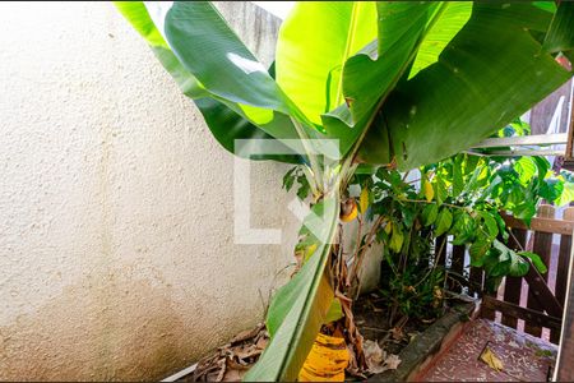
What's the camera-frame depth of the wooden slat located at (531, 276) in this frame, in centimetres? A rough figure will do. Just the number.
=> 216
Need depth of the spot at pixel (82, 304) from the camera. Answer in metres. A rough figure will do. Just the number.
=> 1.08
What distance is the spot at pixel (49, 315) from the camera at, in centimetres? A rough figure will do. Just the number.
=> 103
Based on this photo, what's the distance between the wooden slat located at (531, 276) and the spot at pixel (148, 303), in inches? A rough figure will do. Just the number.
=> 96
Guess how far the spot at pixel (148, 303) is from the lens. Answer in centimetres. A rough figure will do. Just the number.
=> 122
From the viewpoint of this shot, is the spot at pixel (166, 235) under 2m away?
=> Yes
